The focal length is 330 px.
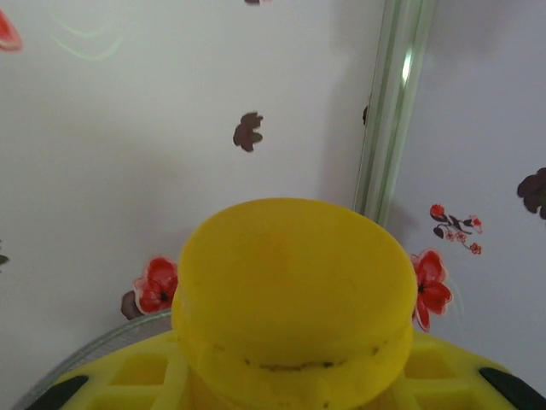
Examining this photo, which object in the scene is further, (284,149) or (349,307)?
(284,149)

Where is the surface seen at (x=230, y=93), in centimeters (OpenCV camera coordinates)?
(-4.3, -10.8, 32.1)

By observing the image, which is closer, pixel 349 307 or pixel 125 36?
pixel 349 307

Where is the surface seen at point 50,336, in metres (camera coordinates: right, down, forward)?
(-0.246, 0.144, 0.359)

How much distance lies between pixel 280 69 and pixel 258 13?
0.053 metres

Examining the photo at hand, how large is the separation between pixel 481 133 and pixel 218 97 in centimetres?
25.0

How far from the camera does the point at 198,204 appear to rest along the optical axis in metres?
0.363

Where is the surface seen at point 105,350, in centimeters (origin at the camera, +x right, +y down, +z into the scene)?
(-14.4, 12.3, 27.8)

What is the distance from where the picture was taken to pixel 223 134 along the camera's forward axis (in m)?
0.337

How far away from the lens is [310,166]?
15.71 inches

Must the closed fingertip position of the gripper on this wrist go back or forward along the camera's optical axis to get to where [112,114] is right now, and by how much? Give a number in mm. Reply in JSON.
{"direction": "forward", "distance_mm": 194}

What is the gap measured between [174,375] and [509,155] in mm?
330

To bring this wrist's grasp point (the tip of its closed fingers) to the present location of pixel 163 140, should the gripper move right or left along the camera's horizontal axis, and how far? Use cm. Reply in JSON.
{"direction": "left", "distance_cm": 10.8}

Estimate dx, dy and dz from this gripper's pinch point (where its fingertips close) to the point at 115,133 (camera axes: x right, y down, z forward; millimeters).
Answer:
(-145, -101, 203)

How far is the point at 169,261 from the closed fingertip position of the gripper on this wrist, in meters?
0.315

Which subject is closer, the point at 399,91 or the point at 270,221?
the point at 270,221

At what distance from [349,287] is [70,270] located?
14.07 inches

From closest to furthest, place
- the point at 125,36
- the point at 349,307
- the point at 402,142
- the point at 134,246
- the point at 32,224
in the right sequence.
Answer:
the point at 349,307 → the point at 125,36 → the point at 32,224 → the point at 134,246 → the point at 402,142

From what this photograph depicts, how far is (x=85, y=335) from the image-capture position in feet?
1.238

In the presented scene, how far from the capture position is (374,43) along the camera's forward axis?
353mm

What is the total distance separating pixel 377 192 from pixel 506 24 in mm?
212

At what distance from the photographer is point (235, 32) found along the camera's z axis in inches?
11.69

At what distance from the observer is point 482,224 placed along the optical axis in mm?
327

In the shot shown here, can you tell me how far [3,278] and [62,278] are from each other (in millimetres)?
47

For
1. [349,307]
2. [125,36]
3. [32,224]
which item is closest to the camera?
[349,307]

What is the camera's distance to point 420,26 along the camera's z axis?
32.9 cm

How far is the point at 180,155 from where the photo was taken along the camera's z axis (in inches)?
12.98
